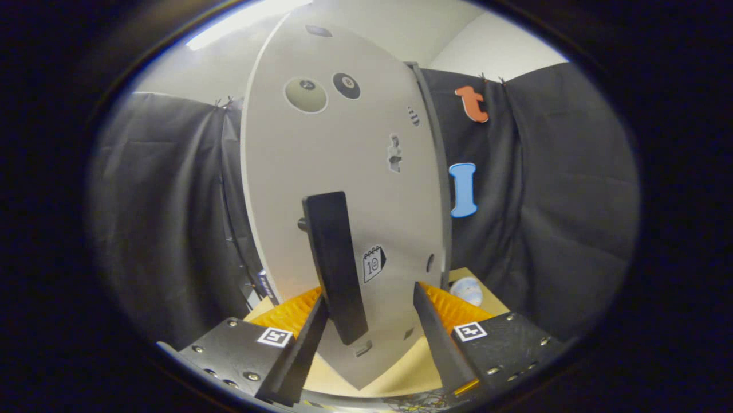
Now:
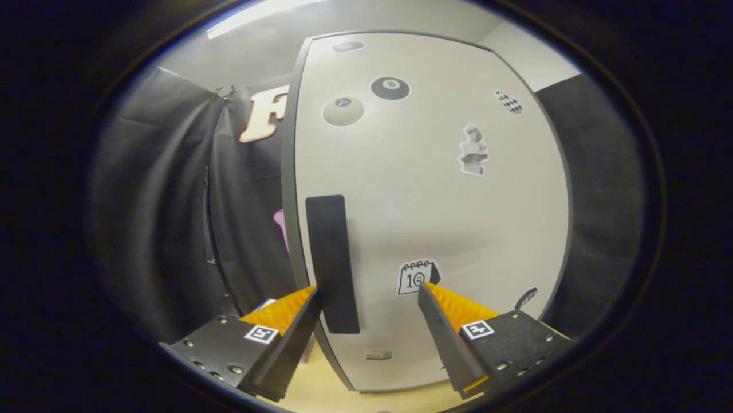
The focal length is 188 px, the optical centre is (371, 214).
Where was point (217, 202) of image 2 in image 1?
[229, 197]
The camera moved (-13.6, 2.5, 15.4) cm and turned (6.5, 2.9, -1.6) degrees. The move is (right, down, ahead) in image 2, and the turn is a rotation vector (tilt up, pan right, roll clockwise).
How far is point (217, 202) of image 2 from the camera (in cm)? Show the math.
In image 1: (229, 197)
Lens distortion: too large to triangulate
Depth by eye ~ 59.1 cm
